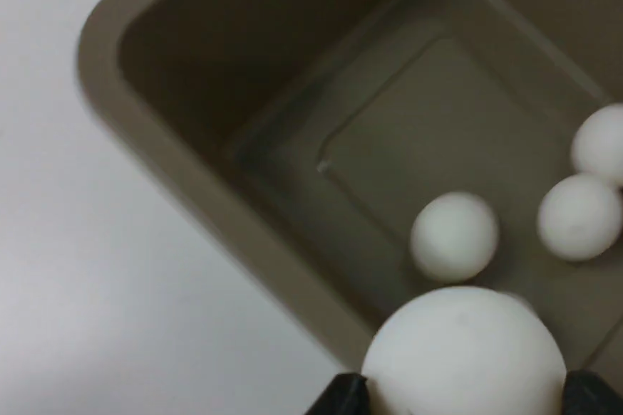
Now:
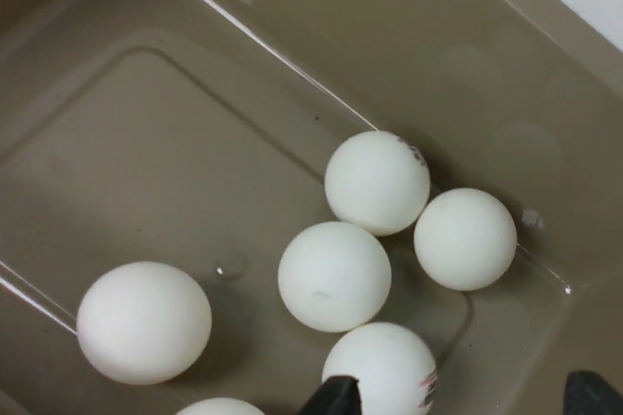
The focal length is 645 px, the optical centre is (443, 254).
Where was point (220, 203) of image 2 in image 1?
[493, 158]
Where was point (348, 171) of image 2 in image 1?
[599, 134]
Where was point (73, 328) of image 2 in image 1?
[396, 235]
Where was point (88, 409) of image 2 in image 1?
[404, 290]
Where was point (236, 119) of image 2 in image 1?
[505, 97]
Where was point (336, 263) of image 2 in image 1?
[590, 206]
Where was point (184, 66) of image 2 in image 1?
[472, 55]
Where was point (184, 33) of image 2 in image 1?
[472, 30]
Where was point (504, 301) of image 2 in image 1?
out of view
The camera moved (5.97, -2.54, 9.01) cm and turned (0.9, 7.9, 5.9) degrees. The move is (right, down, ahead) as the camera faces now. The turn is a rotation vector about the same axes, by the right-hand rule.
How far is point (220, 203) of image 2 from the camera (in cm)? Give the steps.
Match in image 1: (493, 158)
Lens distortion: small
Corrected for the turn = (493, 158) rotated by (-0.9, -7.9, -5.9) degrees = (394, 168)
Parallax in x = 394 - 220 = 174 px
Pixels from centre = 394 - 443 = -49 px
Depth = (focal length * move right - pixels from centre * move ahead) / parallax = (645 * 5.97 - (-49) * 9.01) / 174 = (3850.65 - (-441.49)) / 174 = 4292.14 / 174 = 24.7 cm
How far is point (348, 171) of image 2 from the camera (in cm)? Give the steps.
Match in image 1: (599, 134)
Lens distortion: small
Corrected for the turn = (599, 134) rotated by (-0.9, -7.9, -5.9) degrees = (495, 136)
Parallax in x = 495 - 348 = 147 px
Pixels from centre = 495 - 443 = 52 px
Depth = (focal length * move right - pixels from centre * move ahead) / parallax = (645 * 5.97 - 52 * 9.01) / 147 = (3850.65 - 468.52) / 147 = 3382.13 / 147 = 23.0 cm
